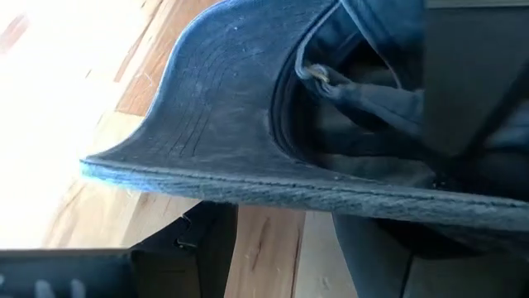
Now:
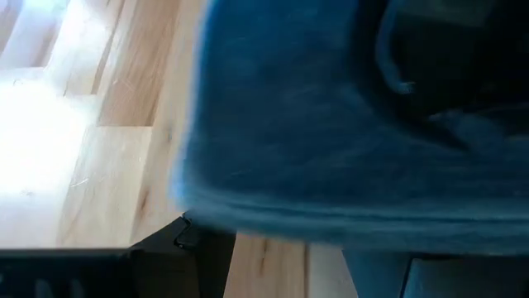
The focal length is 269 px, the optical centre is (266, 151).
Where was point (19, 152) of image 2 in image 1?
[28, 121]
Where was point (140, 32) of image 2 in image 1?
[171, 37]
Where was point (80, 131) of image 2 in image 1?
[97, 112]
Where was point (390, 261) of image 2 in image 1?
on the gripper
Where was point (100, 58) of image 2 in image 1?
[128, 51]
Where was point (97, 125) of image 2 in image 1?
[115, 110]
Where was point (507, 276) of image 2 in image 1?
on the gripper
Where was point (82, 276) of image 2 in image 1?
on the gripper
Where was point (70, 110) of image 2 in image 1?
[90, 92]
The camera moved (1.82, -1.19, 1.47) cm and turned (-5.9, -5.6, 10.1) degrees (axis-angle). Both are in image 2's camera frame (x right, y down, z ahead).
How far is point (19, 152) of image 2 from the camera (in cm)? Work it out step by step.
In image 1: (28, 121)
Lens distortion: small
Without the rotation = (28, 121) rotated by (5.9, 5.6, -10.1) degrees = (66, 134)
Parallax in x = 66 - 19 = 47 px
Pixels from centre = 66 - 266 = -200 px
Depth = (focal length * move right - pixels from centre * move ahead) / parallax = (269 * 1.82 - (-200) * 1.47) / 47 = (489.58 - (-294)) / 47 = 783.58 / 47 = 16.7 cm
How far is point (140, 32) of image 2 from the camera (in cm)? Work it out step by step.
In image 1: (171, 37)
Lens distortion: small
Without the rotation = (171, 37) rotated by (5.9, 5.6, -10.1) degrees = (175, 24)
Parallax in x = 175 - 140 = 35 px
Pixels from centre = 175 - 266 = -91 px
Depth = (focal length * move right - pixels from centre * move ahead) / parallax = (269 * 1.82 - (-91) * 1.47) / 35 = (489.58 - (-133.77)) / 35 = 623.35 / 35 = 17.8 cm
